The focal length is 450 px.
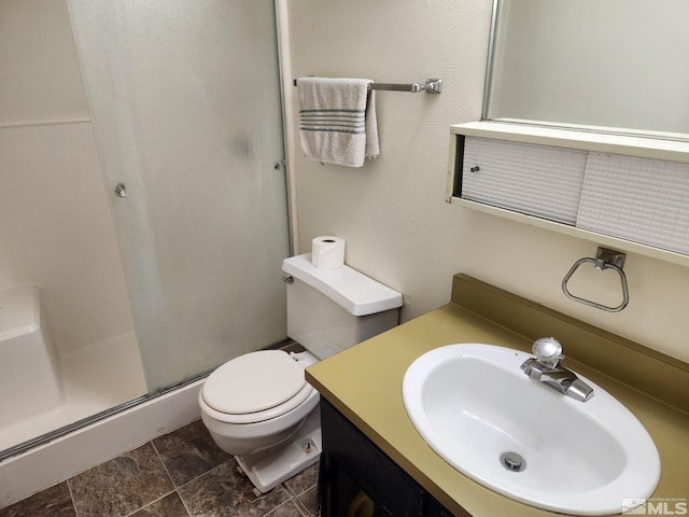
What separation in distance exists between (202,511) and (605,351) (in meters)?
1.42

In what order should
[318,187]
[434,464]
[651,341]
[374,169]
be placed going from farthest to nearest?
1. [318,187]
2. [374,169]
3. [651,341]
4. [434,464]

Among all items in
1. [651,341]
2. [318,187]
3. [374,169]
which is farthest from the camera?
[318,187]

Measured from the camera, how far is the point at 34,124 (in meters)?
2.01

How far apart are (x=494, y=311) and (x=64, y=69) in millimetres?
2131

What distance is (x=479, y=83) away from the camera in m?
1.15

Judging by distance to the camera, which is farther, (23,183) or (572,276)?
(23,183)

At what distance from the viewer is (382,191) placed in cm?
152

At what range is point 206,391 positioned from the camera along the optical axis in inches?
61.3

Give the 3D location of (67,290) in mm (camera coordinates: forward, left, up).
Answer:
(2266, 1407, -161)

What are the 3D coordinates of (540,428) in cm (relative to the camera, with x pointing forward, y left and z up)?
(103, -45, -39)

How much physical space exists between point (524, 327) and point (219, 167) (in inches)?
50.0

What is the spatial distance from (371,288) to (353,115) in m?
0.59

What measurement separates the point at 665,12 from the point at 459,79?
1.47 feet

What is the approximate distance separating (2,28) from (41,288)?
1.16 m

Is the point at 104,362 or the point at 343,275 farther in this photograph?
the point at 104,362

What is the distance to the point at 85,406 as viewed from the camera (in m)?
1.90

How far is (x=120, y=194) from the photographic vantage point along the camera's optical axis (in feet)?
5.15

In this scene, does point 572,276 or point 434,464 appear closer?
point 434,464

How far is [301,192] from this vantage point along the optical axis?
6.40 feet

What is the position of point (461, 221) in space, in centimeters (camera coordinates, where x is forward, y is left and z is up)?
(130, -34, 11)

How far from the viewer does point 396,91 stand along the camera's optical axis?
1.34m

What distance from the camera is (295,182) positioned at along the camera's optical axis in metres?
1.97
